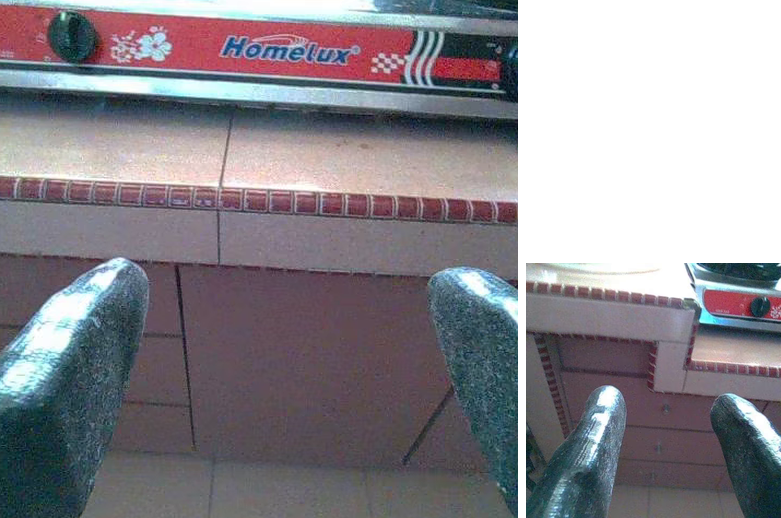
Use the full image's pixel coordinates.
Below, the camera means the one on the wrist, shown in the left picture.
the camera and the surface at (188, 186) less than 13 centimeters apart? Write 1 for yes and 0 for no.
0
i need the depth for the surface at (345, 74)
38.2 centimeters
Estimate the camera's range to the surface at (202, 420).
72.0 centimeters
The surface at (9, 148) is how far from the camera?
36.1 centimeters
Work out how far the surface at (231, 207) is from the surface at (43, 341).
27.3 centimeters
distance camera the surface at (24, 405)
5.5 centimeters
